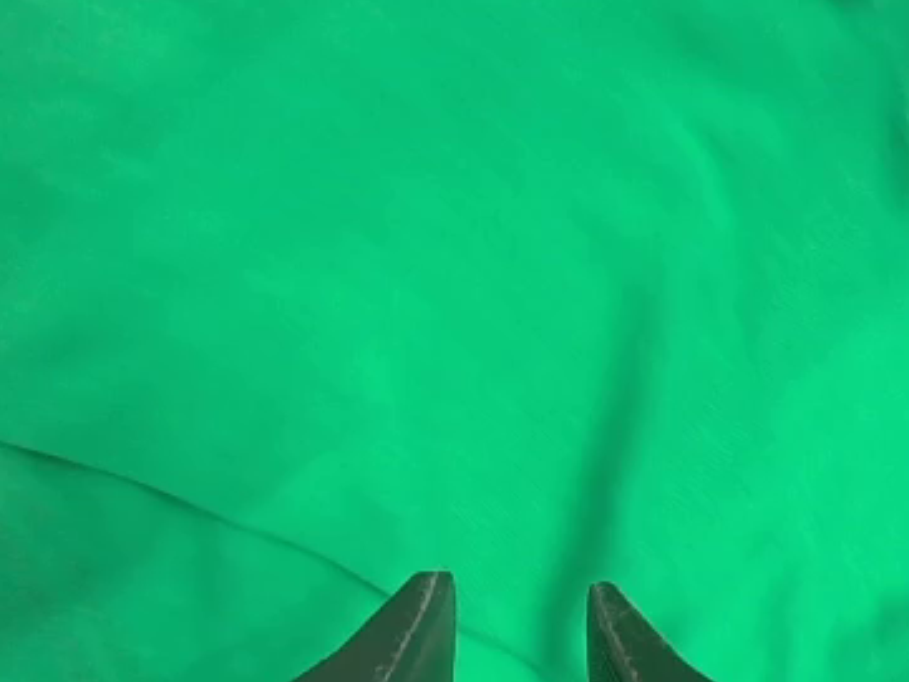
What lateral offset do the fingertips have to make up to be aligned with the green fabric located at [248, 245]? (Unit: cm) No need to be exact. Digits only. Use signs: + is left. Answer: +5
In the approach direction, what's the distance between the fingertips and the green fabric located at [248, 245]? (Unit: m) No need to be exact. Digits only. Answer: 0.06
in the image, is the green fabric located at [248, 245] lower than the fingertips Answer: no
